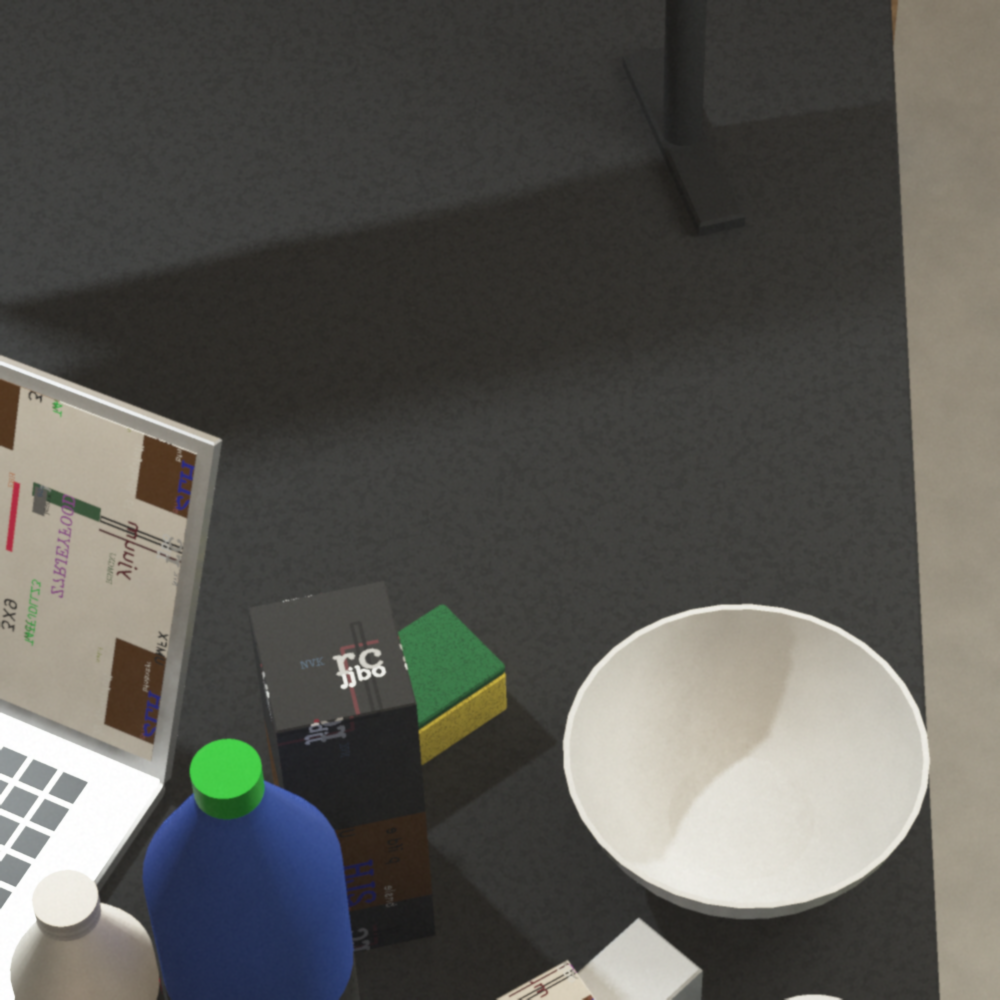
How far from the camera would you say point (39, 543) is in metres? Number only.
1.6
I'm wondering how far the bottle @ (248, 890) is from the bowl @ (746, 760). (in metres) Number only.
0.4
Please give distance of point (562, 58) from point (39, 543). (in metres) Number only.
0.6
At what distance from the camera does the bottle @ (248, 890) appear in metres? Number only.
1.3
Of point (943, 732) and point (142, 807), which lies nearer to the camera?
point (142, 807)
